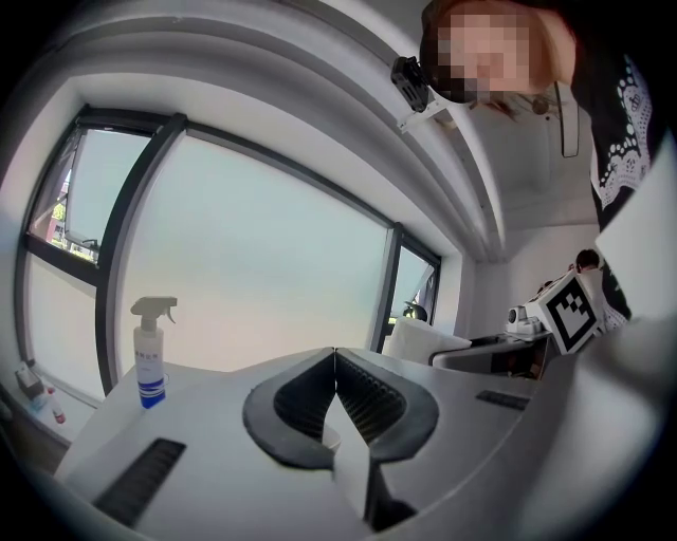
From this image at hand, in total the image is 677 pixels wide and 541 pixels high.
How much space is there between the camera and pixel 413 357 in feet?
0.495

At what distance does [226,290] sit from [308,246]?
49.1 centimetres

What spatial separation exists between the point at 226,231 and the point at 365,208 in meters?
0.860

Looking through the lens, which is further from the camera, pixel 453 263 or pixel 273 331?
pixel 453 263

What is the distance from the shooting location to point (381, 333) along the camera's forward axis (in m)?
1.125

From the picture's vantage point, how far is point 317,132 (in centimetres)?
56.7

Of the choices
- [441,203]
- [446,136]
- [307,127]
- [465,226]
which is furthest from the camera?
[465,226]

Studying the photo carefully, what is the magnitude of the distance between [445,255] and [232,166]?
6.671 ft

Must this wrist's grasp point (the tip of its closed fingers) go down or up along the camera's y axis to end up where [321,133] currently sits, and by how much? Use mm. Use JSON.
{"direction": "up", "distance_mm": 650}

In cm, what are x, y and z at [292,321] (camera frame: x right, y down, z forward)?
(-25.3, 29.4, 86.0)

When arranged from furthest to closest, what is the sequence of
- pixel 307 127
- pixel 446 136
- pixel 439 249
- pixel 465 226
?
pixel 439 249
pixel 465 226
pixel 446 136
pixel 307 127

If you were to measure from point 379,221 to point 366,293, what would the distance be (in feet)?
1.836

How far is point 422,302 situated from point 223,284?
1884 mm

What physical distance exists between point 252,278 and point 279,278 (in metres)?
0.143

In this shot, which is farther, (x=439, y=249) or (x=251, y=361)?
(x=439, y=249)

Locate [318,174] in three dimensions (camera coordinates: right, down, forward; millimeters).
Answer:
(-108, -562, 856)

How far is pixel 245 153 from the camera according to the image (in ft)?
2.228

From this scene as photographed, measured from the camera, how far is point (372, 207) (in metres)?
1.091

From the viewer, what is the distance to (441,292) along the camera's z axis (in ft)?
5.159

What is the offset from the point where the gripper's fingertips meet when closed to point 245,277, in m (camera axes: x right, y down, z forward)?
(-0.461, -0.016, 0.619)

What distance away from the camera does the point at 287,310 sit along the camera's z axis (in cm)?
84.6

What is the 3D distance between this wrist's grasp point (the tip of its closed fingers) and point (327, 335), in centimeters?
95.1

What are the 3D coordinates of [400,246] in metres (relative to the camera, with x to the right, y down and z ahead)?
(0.511, -0.188, 1.235)

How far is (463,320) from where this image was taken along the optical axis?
156.9 centimetres

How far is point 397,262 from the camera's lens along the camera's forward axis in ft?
3.975

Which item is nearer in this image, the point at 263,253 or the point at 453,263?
the point at 263,253

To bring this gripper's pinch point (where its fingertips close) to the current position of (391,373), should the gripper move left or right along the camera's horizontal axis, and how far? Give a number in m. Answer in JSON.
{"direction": "right", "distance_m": 0.017}
